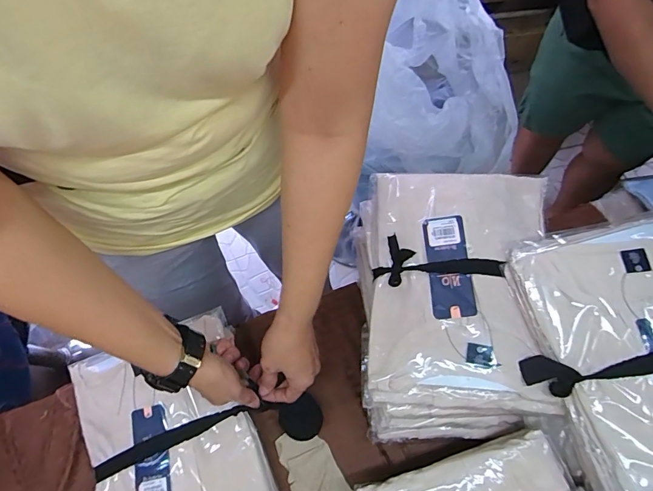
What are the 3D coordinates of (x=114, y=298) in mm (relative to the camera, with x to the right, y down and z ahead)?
(-199, 49, 369)

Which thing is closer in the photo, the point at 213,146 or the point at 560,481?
the point at 213,146

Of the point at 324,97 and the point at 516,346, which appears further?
the point at 516,346

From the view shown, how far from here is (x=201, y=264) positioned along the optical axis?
639mm

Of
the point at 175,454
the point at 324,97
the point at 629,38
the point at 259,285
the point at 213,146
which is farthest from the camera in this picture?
the point at 259,285

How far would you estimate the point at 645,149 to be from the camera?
979 mm

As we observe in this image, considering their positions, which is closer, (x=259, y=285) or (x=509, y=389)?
(x=509, y=389)

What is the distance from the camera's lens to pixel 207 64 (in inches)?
9.51

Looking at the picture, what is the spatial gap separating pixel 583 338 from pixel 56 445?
2.220ft

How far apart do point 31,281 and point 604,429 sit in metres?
0.52

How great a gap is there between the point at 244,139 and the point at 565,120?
99.2 cm

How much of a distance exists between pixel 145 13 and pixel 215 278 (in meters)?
0.55

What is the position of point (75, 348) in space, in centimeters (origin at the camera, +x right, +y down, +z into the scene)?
(-70.8, 29.0, 111.0)

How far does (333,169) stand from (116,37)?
0.20 m

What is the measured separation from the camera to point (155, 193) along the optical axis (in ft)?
1.23

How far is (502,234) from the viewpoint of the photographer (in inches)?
18.06

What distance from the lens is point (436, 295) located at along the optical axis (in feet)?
1.46

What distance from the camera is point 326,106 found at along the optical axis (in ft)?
1.04

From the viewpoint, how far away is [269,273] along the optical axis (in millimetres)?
1311

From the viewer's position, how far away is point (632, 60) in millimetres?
631

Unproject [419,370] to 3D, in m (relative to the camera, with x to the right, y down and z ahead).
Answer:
(0.099, 0.132, 0.416)

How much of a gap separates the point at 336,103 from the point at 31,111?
0.20 m

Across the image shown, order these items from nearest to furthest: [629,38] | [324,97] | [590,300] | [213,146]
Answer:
1. [324,97]
2. [213,146]
3. [590,300]
4. [629,38]
